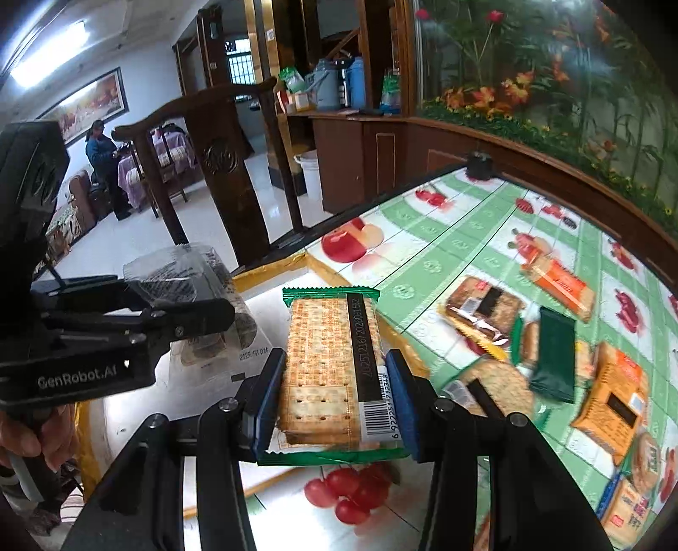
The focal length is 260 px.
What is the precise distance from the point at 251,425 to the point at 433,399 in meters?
0.061

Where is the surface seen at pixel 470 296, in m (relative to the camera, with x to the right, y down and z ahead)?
(0.124, 0.010, 0.220)

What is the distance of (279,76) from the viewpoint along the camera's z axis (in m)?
1.361

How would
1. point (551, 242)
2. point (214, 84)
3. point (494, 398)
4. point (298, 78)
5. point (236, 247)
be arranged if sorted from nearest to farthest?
point (494, 398) → point (551, 242) → point (236, 247) → point (298, 78) → point (214, 84)

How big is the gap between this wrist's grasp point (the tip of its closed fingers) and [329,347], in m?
0.013

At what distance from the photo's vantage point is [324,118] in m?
1.286

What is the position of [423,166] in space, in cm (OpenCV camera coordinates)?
(46.3, -63.7, 123.2)

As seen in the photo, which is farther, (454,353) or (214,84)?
(214,84)

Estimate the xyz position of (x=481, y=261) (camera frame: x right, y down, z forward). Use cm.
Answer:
(18.2, -3.1, 29.1)

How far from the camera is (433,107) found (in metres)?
1.021

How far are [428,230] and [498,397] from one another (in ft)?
0.805

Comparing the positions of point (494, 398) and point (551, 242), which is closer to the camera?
point (494, 398)

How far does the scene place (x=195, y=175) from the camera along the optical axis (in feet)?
8.926

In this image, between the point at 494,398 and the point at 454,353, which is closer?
the point at 494,398

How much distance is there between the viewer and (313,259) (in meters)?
0.267

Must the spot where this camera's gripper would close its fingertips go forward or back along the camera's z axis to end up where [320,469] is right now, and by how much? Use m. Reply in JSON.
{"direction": "forward", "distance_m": 0.024}

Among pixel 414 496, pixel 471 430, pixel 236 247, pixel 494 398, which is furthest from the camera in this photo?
pixel 236 247

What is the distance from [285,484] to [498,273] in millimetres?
309

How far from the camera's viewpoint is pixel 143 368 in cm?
7.2

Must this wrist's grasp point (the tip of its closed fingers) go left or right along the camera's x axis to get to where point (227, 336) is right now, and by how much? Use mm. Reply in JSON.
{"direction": "left", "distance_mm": 67}

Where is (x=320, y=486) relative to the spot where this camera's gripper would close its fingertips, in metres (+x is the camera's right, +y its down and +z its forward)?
(-0.012, 0.103, 0.015)

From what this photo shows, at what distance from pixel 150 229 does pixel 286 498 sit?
8.760 feet

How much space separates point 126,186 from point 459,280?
127.80 inches

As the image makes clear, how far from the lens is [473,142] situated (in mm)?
941

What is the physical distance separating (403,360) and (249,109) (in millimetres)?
4443

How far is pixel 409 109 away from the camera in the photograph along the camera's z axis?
3.550 ft

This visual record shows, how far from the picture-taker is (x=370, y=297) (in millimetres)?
152
